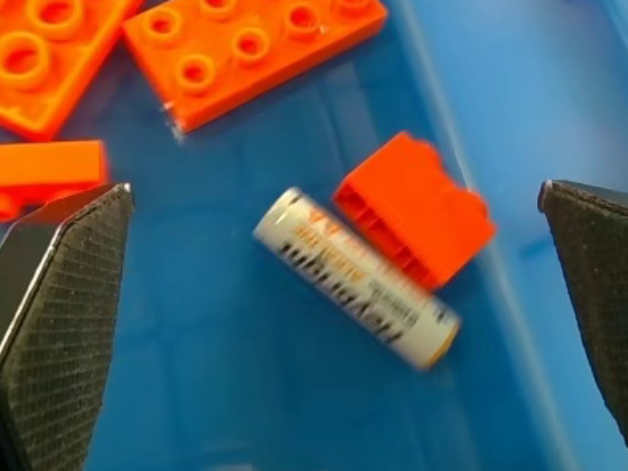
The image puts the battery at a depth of 136 mm.
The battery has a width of 14 mm.
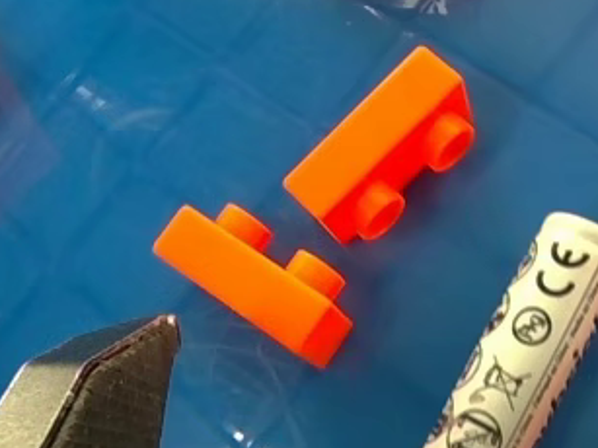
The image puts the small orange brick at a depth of 126 mm.
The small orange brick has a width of 16 mm.
